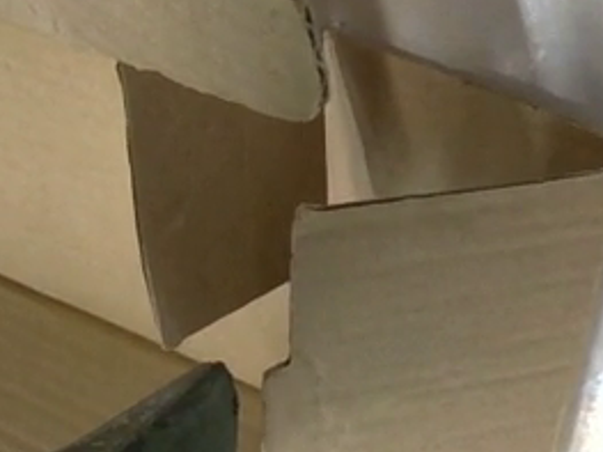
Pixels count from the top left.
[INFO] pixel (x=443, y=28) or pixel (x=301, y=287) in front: pixel (x=301, y=287)
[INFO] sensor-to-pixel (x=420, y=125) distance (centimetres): 16.0
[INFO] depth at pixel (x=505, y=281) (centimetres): 13.5
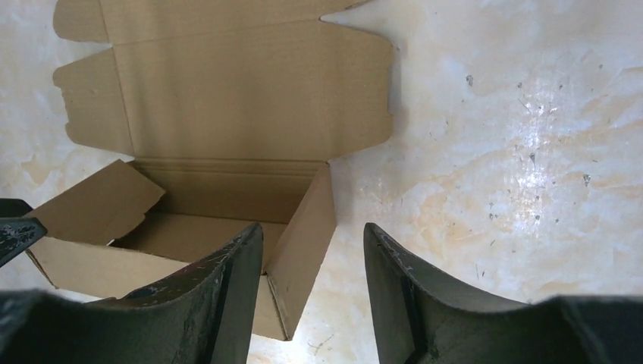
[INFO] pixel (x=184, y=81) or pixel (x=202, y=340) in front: pixel (x=202, y=340)
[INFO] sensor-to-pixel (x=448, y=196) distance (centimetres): 20.7
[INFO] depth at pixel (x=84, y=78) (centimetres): 27.4
